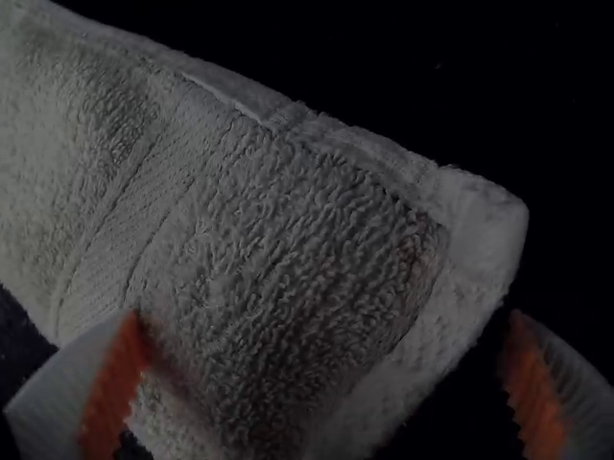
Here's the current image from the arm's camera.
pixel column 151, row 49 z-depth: 138 millimetres.
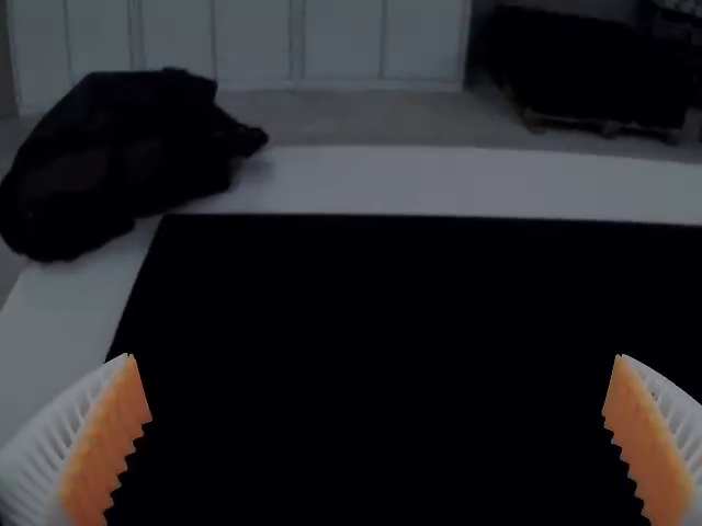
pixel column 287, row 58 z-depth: 3255 millimetres.
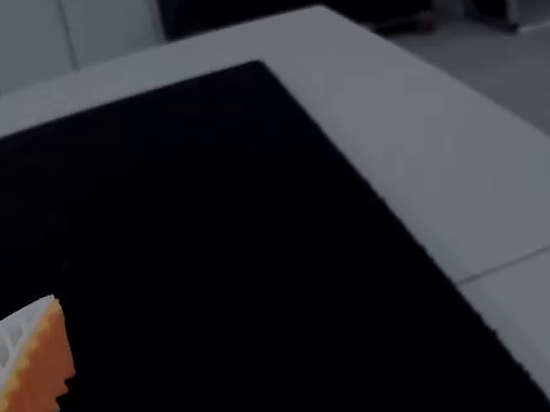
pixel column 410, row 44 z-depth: 3160 millimetres.
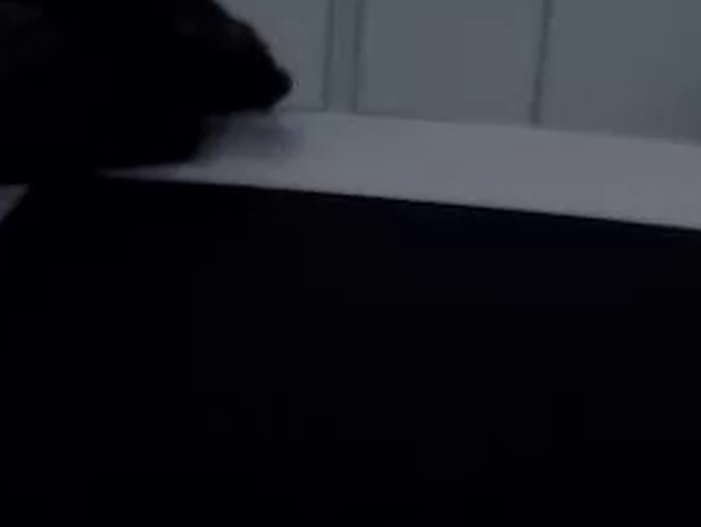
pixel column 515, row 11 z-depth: 3454 millimetres.
